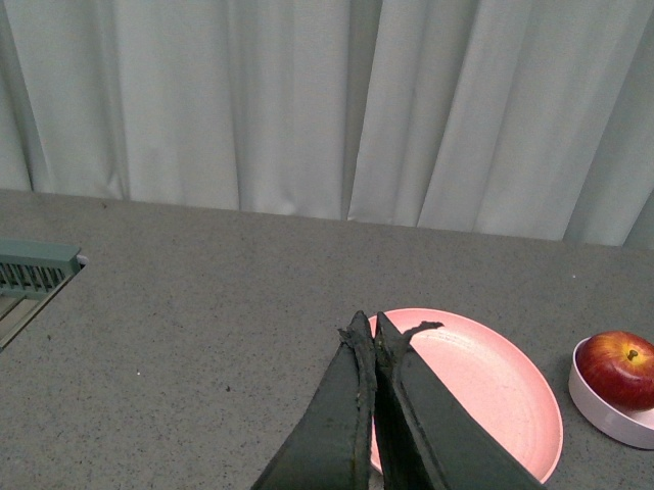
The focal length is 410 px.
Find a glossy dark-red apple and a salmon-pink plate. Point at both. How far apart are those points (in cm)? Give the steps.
Glossy dark-red apple: at (616, 359), depth ≈ 39.9 cm
Salmon-pink plate: at (498, 385), depth ≈ 43.6 cm
Gap in the image plane ≈ 10.9 cm
Depth gap = 43.6 − 39.9 = 3.7 cm
Distance = √(gap in the image plane² + depth gap²) = √(10.9² + 3.7²) = 11.5 cm
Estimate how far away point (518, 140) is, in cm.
64.4
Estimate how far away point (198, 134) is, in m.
0.672
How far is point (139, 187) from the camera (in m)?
0.735
